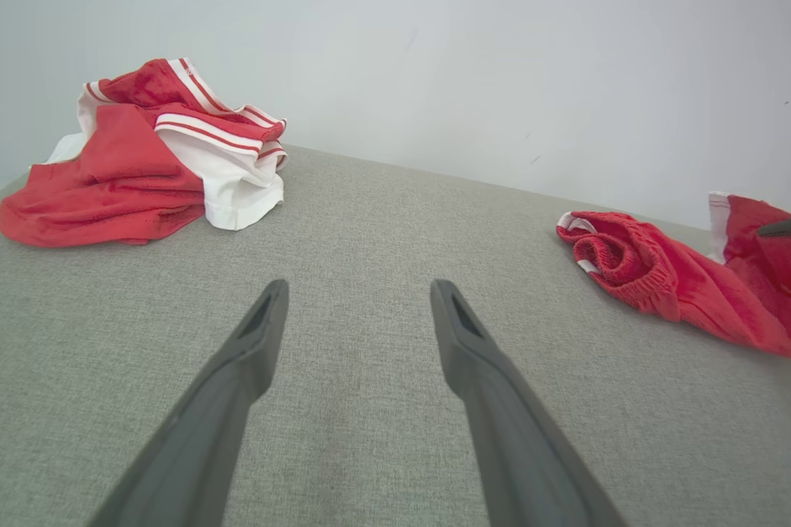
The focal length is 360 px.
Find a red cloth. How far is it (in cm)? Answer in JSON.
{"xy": [119, 195], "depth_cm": 24.7}
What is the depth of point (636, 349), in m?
0.253
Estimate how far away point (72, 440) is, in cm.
16.0
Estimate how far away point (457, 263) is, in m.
0.286
